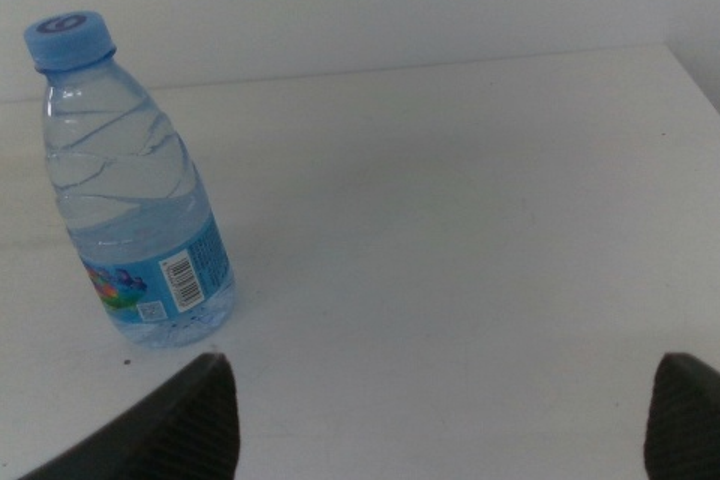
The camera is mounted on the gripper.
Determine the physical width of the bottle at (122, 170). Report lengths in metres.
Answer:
0.061 metres
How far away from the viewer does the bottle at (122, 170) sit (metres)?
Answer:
0.298 metres
